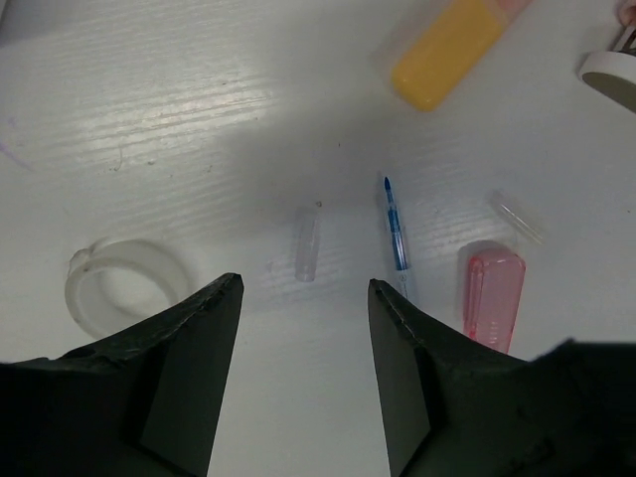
Guess how far the point at (204, 422) is from the lens. Round it.
0.11 meters
distance from camera to the point at (101, 134)? Round it.
0.17 meters
Depth to the point at (361, 311), please. Round it.
0.21 meters
